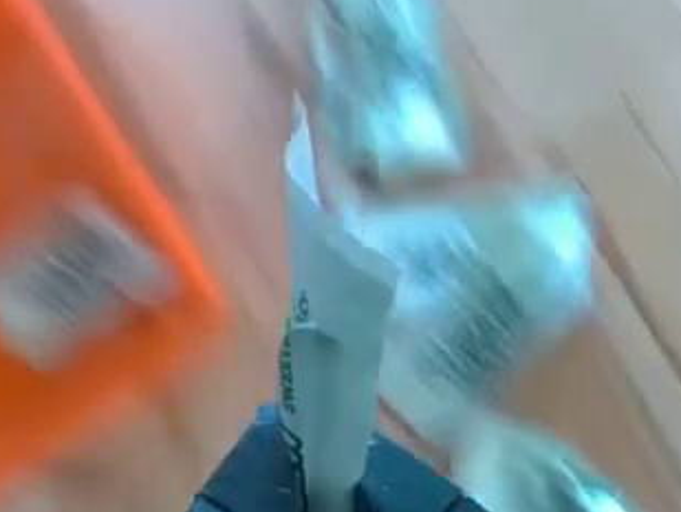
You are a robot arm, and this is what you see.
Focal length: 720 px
Work out how far point x=627, y=215 is from the camera's viewpoint. Give it in m. 0.195 m.
Depth of point x=485, y=404 from the viewer, in m? 0.193 m.
Is point x=272, y=43 out past 0.4 m from the camera? No.
From where the camera stands, is point x=380, y=455 or point x=677, y=151 closer? Point x=380, y=455.
Can you tell how far point x=404, y=208 is from the camera, in m? 0.199 m.
